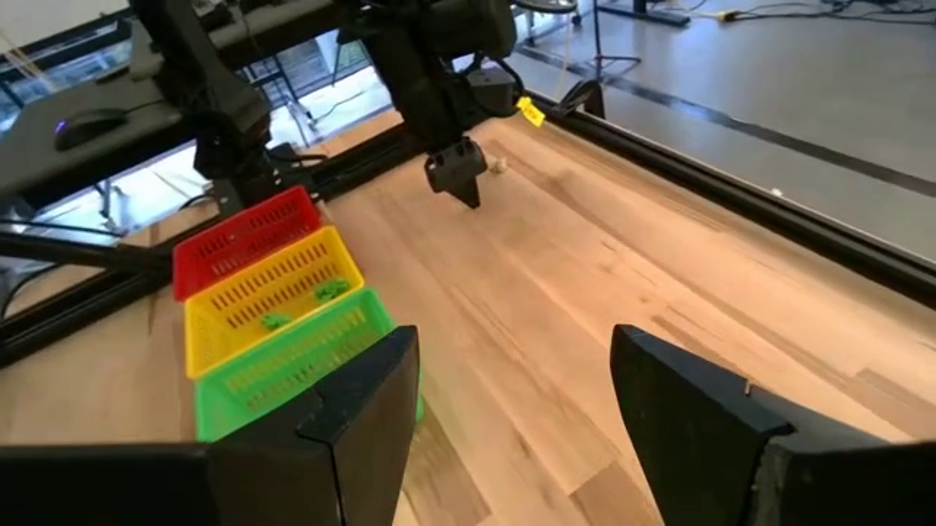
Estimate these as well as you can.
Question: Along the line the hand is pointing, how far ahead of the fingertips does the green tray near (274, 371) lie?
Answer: around 0.228 m

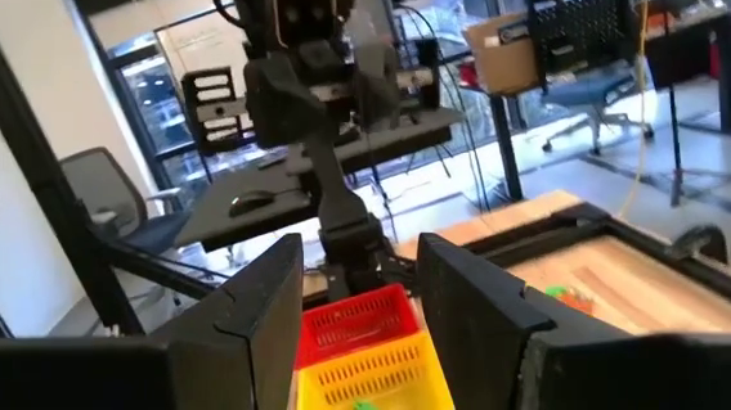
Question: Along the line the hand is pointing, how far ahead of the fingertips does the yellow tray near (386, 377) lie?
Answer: around 0.260 m

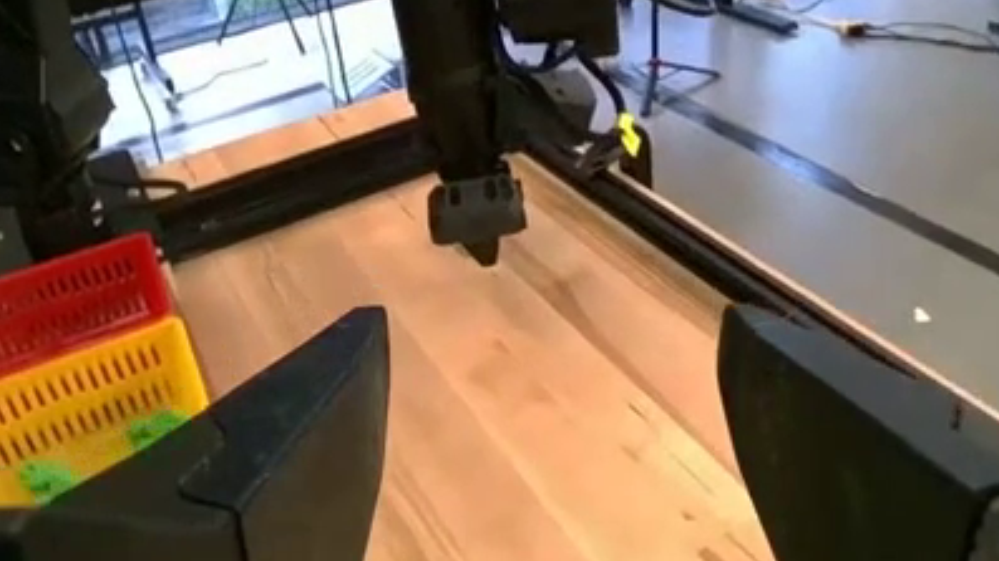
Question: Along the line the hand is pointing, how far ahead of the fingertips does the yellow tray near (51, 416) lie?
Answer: around 0.284 m

